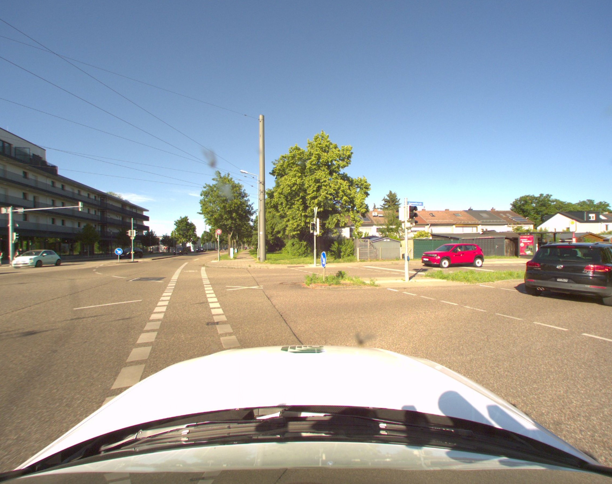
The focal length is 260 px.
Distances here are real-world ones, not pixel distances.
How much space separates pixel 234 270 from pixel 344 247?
9.85 meters

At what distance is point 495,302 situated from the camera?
23.4 ft

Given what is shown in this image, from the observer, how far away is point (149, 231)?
6331cm

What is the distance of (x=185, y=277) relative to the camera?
41.2 feet

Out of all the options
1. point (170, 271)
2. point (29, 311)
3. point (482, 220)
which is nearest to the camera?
point (29, 311)

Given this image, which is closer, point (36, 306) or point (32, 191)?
point (36, 306)

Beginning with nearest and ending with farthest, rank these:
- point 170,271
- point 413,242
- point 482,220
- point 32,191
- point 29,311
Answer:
point 29,311, point 170,271, point 413,242, point 32,191, point 482,220

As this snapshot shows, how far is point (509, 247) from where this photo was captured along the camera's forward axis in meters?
25.6

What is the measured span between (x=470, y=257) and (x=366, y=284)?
1164 centimetres

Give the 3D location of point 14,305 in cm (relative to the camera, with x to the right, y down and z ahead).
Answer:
(-737, 158, 633)

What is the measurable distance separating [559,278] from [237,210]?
3451 centimetres

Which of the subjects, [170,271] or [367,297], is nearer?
[367,297]

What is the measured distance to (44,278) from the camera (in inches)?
461

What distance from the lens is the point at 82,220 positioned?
46.0 m

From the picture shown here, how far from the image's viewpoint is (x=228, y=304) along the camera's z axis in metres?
6.80

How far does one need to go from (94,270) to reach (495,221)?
192 feet

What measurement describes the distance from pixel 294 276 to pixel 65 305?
8.57 metres

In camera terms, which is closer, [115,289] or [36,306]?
[36,306]

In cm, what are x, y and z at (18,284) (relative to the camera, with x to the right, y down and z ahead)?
(-1108, 160, 969)

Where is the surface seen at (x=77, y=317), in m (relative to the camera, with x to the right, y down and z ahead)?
(-4.83, 1.57, 5.32)

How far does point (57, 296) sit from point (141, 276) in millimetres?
5595

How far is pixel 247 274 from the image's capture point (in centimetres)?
1396

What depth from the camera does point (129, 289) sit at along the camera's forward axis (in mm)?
8931
